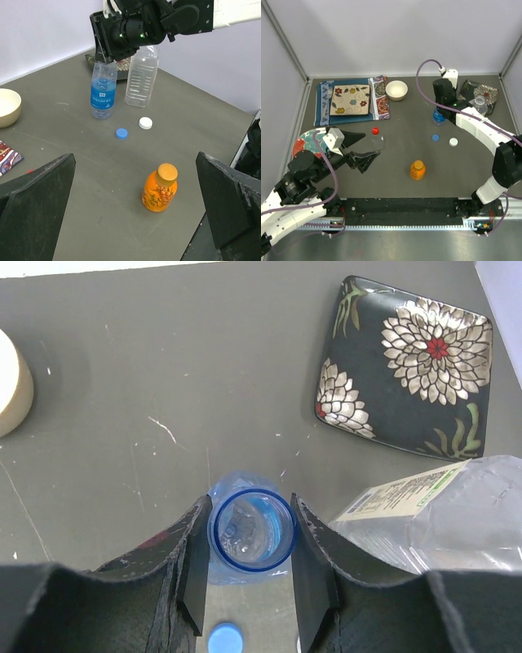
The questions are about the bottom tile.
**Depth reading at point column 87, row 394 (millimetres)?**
332

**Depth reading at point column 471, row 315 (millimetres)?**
383

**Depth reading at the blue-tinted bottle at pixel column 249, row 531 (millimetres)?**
143

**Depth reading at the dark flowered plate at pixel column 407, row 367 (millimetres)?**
373

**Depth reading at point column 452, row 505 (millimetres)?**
169

